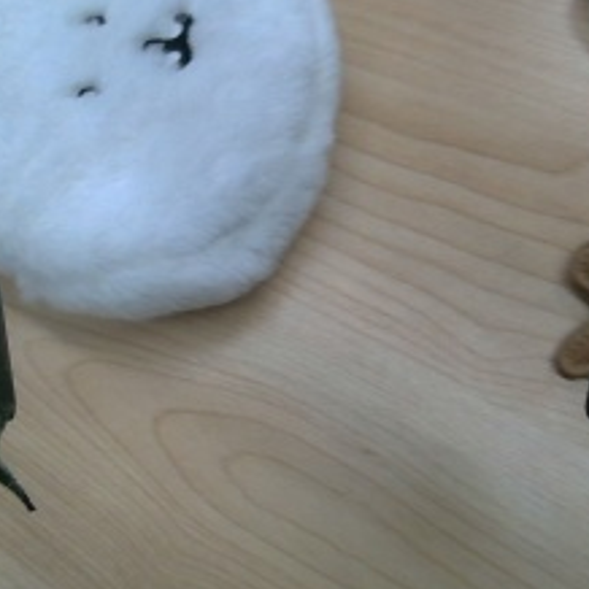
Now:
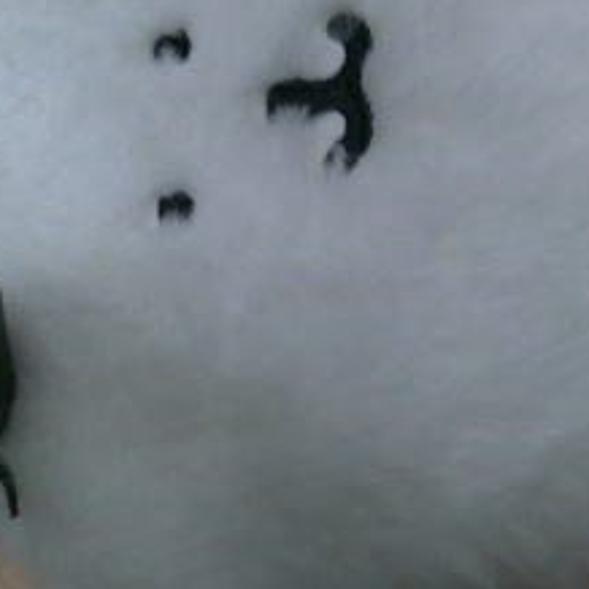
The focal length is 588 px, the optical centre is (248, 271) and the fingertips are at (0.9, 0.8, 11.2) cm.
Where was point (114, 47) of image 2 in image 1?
[64, 16]
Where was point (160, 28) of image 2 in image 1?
[90, 10]
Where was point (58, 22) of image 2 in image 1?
[34, 2]
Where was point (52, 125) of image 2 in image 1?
[23, 47]
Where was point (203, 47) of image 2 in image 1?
[112, 20]
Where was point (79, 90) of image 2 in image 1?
[41, 33]
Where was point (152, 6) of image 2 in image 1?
[87, 0]
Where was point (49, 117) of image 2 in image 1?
[21, 43]
